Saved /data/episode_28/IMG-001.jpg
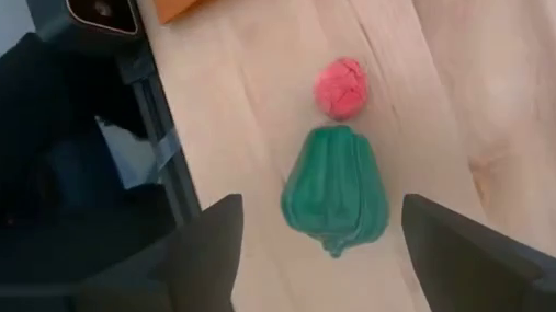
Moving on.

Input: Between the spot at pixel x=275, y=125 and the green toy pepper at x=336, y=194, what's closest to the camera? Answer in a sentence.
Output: The green toy pepper at x=336, y=194 is closer.
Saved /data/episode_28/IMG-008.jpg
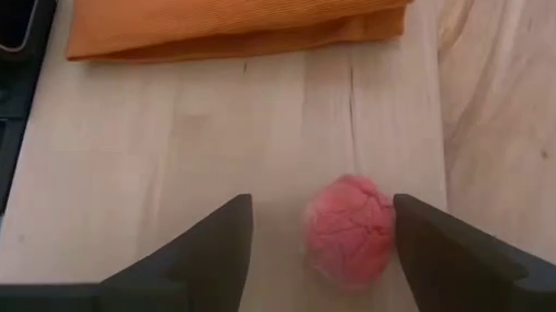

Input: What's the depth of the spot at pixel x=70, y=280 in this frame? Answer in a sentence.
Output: It's roughly 108 mm from the lens.
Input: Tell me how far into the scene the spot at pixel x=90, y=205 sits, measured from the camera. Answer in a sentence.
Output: I'd estimate 112 mm.
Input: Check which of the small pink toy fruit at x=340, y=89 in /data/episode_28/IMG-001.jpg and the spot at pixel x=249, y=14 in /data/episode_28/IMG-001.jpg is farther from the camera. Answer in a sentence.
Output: It would be the spot at pixel x=249, y=14 in /data/episode_28/IMG-001.jpg.
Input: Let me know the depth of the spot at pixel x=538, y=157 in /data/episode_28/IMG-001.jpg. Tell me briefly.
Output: Somewhere near 158 mm.
